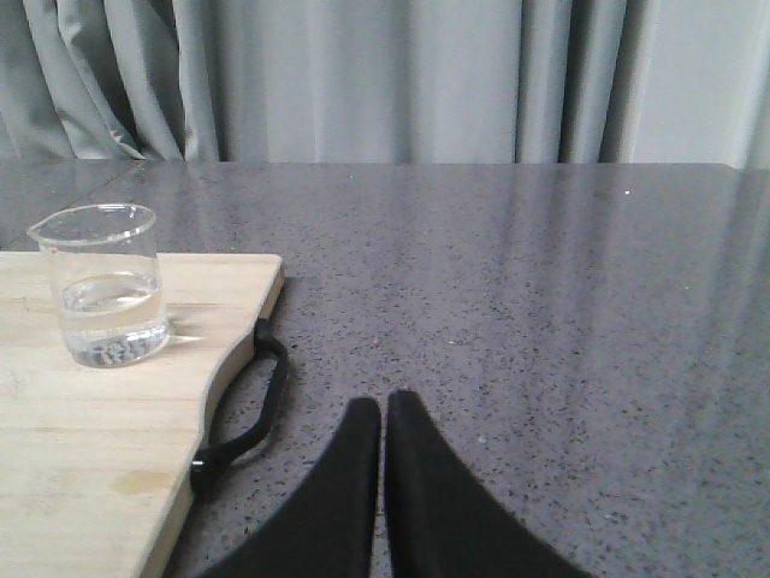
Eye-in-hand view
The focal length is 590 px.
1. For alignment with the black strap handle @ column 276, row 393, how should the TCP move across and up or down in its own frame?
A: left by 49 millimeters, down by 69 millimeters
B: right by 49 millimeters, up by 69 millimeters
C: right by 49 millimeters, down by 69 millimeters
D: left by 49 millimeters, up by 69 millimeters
A
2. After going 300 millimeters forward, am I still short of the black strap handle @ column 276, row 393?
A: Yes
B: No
B
